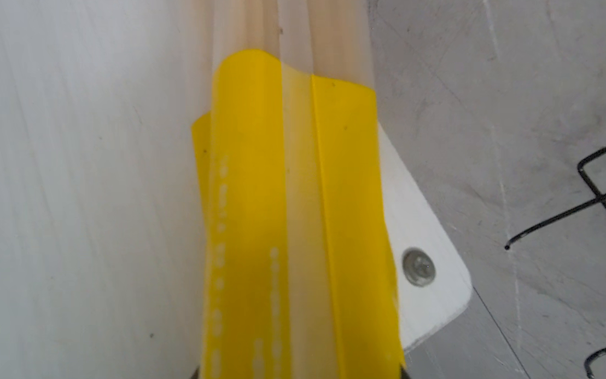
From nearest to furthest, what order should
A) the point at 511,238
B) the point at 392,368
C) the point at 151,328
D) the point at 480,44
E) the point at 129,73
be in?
the point at 392,368
the point at 151,328
the point at 129,73
the point at 480,44
the point at 511,238

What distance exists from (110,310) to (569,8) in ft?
0.804

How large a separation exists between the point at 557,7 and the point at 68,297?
254mm

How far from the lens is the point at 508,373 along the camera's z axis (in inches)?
13.46

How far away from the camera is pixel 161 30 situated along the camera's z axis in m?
0.150

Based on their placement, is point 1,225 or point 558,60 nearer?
point 1,225

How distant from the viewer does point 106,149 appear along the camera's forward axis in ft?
0.416

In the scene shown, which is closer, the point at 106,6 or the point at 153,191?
the point at 153,191

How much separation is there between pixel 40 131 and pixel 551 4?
0.814ft

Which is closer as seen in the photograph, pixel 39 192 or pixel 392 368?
pixel 392 368

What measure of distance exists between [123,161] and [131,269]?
0.116 ft

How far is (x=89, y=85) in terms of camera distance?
0.440ft

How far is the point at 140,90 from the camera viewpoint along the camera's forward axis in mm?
138

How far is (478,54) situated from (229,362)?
0.813 feet

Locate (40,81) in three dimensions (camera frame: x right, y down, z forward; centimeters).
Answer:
(-9.5, -3.7, 13.0)

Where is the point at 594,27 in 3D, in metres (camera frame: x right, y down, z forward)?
(0.150, -0.078, 0.183)

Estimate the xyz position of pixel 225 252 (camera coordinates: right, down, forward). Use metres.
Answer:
(-0.016, 0.012, 0.075)

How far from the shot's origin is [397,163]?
15.4cm

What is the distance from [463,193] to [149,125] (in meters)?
0.257

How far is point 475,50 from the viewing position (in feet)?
0.803

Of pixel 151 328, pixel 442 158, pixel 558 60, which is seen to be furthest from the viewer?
pixel 442 158

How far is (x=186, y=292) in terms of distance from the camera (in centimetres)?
11.6

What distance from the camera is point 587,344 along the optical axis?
26.1 cm
